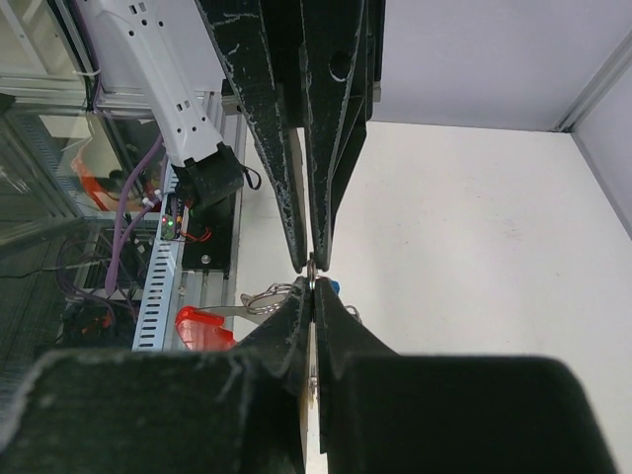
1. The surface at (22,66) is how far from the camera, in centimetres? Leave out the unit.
75.6
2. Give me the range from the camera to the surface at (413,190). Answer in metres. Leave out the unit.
0.697
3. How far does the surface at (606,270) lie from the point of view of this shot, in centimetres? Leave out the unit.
65.0
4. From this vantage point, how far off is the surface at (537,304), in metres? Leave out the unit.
0.597
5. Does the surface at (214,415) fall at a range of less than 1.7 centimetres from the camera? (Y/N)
N.
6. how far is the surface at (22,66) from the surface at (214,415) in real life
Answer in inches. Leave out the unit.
39.2
